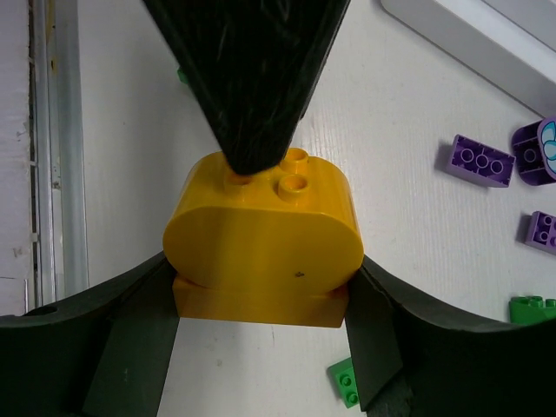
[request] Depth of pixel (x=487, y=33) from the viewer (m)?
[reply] 0.353m
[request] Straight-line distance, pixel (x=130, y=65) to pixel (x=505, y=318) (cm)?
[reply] 43.5cm
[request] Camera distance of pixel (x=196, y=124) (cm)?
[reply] 31.3cm
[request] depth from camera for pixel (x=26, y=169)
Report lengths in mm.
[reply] 288mm
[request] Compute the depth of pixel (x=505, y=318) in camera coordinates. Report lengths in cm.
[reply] 33.5cm
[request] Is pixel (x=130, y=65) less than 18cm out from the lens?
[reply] no
